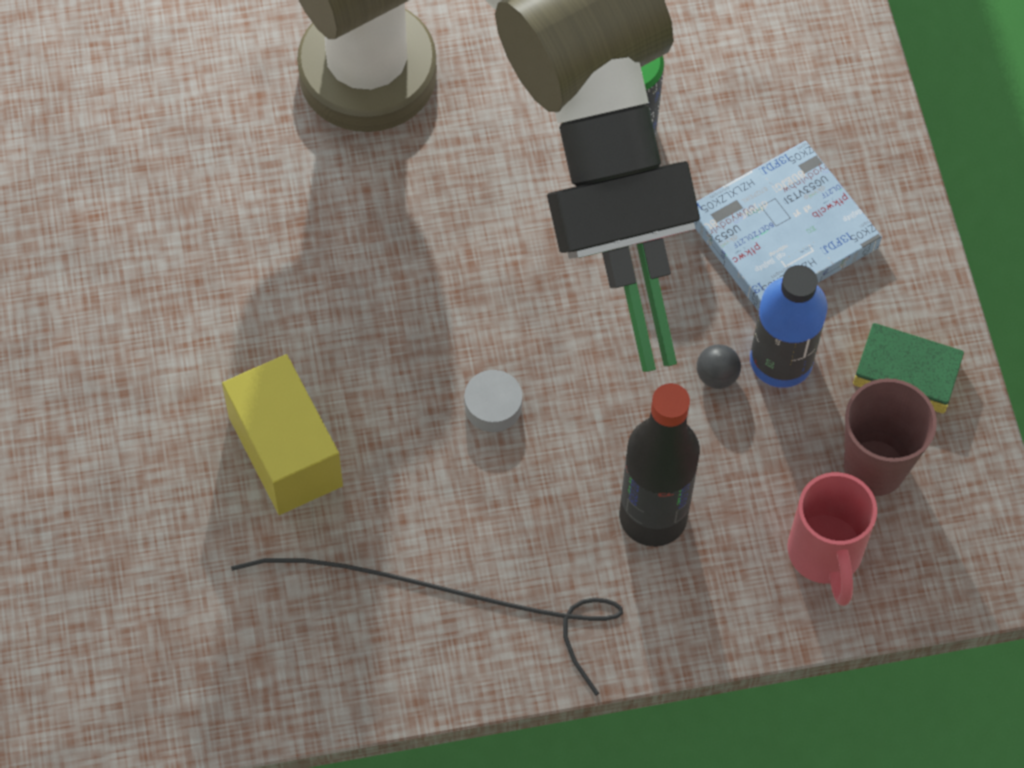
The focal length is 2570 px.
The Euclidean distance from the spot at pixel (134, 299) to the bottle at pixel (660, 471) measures 0.54 m.
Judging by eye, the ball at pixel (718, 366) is 2.25 m from the camera.
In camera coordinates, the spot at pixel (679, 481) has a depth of 2.10 m.
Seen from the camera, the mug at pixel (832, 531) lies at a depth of 2.22 m.
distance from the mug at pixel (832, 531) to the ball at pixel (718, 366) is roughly 0.18 m
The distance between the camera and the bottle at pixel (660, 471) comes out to 2.09 m.
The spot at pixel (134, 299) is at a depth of 2.32 m.
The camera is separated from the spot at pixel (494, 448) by 2.26 m.
